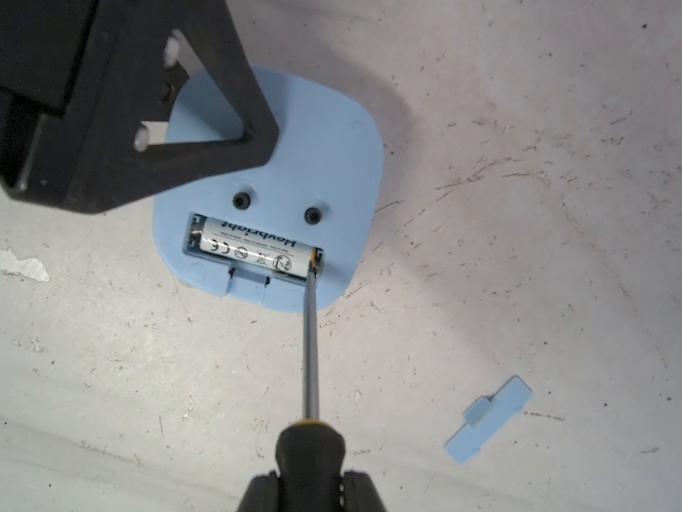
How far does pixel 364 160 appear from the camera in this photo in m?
0.160

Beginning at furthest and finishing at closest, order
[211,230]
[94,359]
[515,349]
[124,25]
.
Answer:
[515,349] > [94,359] > [211,230] > [124,25]

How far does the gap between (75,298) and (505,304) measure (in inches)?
9.07

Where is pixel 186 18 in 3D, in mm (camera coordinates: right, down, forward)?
(-37, -52, 90)

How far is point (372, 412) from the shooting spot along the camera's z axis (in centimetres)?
21.9

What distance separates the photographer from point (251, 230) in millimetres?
160

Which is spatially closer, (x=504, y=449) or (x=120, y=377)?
(x=120, y=377)

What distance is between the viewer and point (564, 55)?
20.7cm

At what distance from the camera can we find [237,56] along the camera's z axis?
0.114m

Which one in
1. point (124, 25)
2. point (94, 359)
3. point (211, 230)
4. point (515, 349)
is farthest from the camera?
point (515, 349)

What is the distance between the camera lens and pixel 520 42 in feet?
0.665

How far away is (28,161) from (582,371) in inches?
10.70

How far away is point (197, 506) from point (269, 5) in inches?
9.87

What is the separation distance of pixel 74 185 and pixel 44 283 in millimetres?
138

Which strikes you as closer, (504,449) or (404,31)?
(404,31)

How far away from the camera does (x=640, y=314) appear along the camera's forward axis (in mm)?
235

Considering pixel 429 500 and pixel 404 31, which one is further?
pixel 429 500

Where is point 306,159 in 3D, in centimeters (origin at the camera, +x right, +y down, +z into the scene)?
(-1.5, -3.6, 15.7)

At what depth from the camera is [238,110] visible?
130 millimetres

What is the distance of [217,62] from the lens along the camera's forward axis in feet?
0.358

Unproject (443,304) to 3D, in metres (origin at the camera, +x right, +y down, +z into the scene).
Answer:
(0.055, 0.025, 0.216)

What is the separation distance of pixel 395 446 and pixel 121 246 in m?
0.184

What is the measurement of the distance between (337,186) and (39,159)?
4.11 inches
